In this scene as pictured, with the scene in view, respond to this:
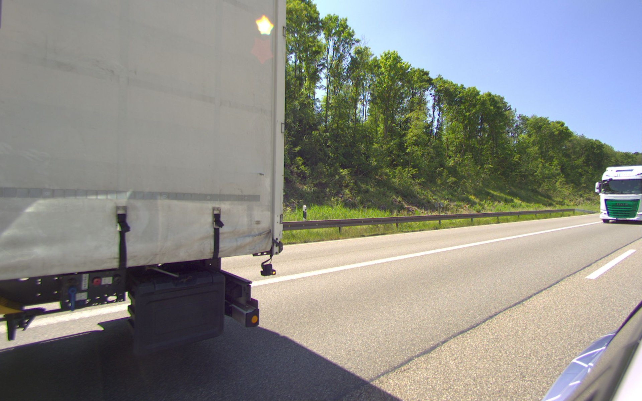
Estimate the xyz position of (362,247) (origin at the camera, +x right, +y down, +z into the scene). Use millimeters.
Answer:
(1460, 1539, 10519)

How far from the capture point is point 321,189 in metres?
37.2

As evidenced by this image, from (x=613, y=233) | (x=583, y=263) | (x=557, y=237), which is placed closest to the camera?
(x=583, y=263)

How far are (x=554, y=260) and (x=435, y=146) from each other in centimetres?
6182

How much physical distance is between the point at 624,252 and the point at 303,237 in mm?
9759

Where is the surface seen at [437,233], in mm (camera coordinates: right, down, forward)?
(5445, 1592, 14913)

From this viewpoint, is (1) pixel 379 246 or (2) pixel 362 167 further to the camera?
(2) pixel 362 167

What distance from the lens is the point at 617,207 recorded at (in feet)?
74.5

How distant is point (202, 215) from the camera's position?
74.7 ft

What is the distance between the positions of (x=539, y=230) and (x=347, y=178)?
23189mm

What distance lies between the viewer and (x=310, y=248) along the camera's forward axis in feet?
33.1

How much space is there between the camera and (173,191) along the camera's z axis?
2.30 metres

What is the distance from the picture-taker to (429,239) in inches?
502

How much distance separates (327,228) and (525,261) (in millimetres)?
7507

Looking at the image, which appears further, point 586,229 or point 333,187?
point 333,187

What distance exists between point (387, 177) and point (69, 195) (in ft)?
154

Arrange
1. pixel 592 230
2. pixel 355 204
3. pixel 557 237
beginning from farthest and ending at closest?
pixel 355 204, pixel 592 230, pixel 557 237

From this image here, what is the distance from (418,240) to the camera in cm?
1240

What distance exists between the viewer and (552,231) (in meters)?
16.2

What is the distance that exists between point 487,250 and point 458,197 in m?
47.8

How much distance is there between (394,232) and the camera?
15.2m

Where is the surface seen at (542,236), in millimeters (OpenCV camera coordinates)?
(9425, 1583, 13852)

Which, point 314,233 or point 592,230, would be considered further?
point 592,230
